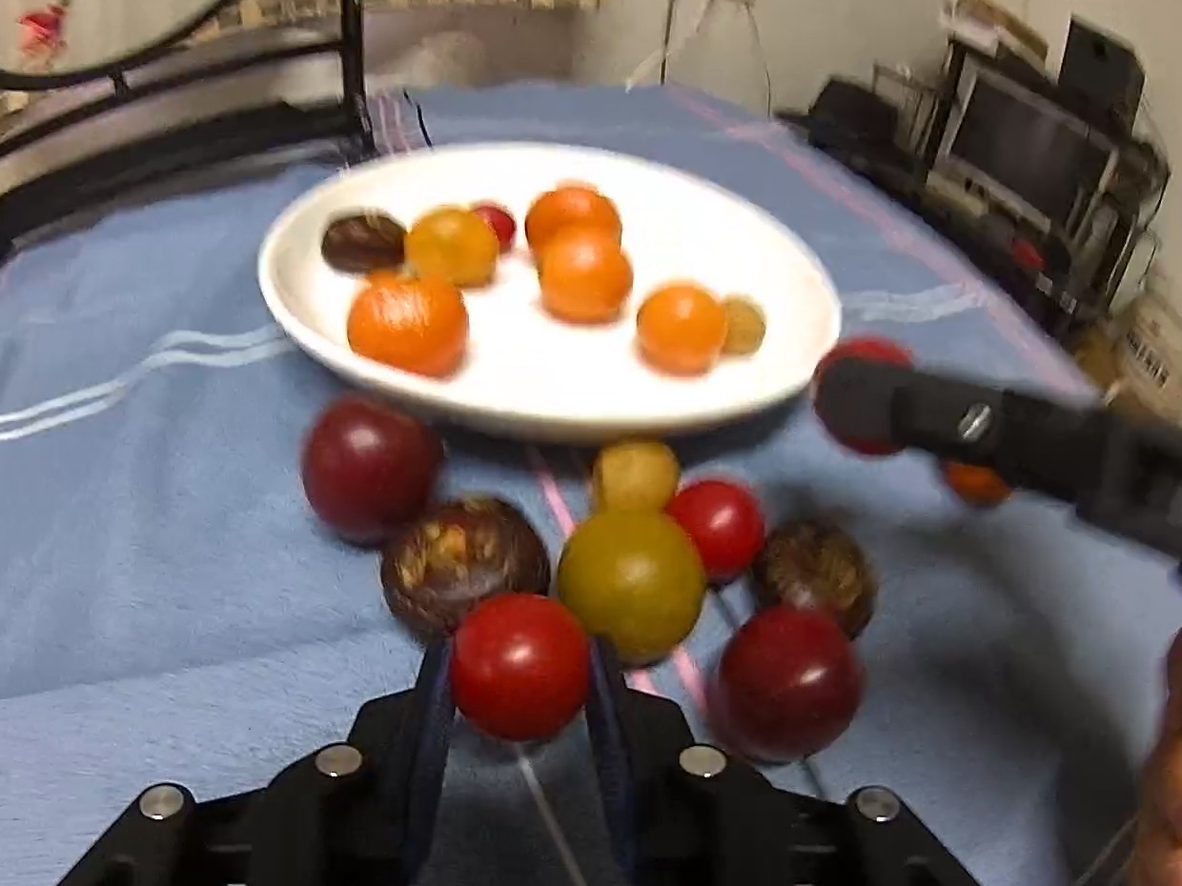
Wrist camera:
please estimate depth for the green-yellow fruit seen at <631, 583> Answer: Approximately 5 inches.
In this image, is the small red tomato seen at <520, 665> narrower than 0.5 inches? Return a boolean. Answer: False
Please compare the white plate seen at <717, 224> and the small red tomato seen at <520, 665> and say which is nearer to the camera. Answer: I'd say the small red tomato.
